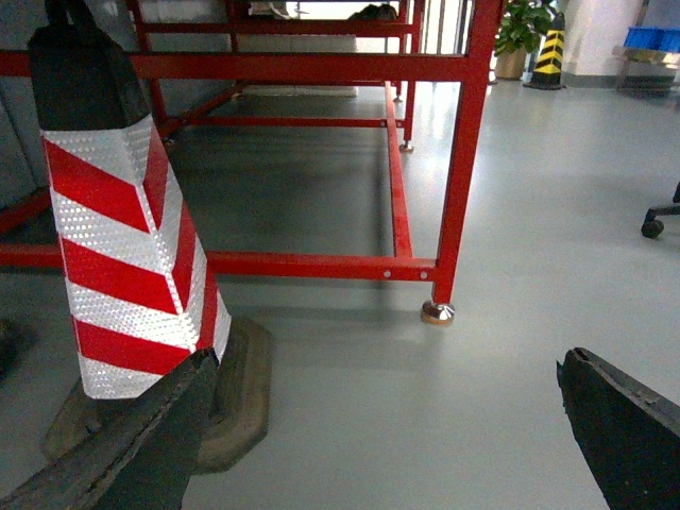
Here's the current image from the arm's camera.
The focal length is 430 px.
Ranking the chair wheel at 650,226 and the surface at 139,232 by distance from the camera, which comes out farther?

the chair wheel at 650,226

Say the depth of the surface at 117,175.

54.8 cm

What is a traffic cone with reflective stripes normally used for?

Warning people of hazards

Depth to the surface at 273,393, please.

82.2 cm

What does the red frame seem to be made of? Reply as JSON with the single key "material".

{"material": "metal"}

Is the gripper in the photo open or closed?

Open

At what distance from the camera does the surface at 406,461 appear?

70.3 cm

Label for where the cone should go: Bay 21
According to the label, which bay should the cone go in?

The cone should go in Bay 21.

